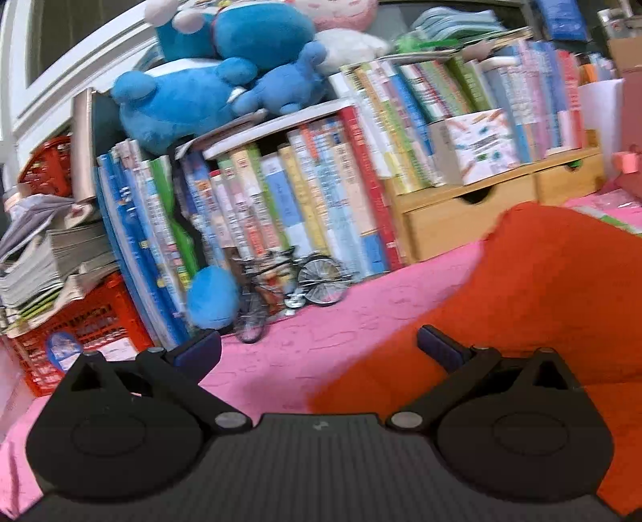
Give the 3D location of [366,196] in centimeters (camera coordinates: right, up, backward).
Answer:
(5.9, 8.0, -38.0)

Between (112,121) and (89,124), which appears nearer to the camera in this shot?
(89,124)

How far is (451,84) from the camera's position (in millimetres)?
389

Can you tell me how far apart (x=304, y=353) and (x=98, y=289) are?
268 mm

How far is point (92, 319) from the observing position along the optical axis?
1.043ft

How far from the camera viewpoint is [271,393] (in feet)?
0.80

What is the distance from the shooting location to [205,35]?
30.0 centimetres

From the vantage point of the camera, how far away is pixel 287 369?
27.1cm

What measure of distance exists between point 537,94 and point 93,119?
0.69 meters

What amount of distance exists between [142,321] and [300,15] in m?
0.46

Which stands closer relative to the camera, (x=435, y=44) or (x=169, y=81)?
(x=169, y=81)

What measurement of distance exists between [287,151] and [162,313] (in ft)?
0.88

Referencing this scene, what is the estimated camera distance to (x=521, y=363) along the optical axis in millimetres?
73

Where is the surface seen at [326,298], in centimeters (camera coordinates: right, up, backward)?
(0.7, -4.9, -37.1)

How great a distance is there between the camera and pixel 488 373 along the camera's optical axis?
0.241ft

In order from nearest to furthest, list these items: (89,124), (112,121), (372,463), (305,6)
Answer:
(372,463)
(89,124)
(112,121)
(305,6)

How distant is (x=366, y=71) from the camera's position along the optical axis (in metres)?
0.37

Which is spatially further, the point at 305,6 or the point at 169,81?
the point at 305,6

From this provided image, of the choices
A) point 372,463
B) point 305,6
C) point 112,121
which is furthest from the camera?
point 305,6

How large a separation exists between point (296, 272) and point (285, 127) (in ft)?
0.60

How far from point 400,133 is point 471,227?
16.8 centimetres

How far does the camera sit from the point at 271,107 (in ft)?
1.16

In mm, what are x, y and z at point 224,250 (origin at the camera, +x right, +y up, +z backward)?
(-122, 11, -372)
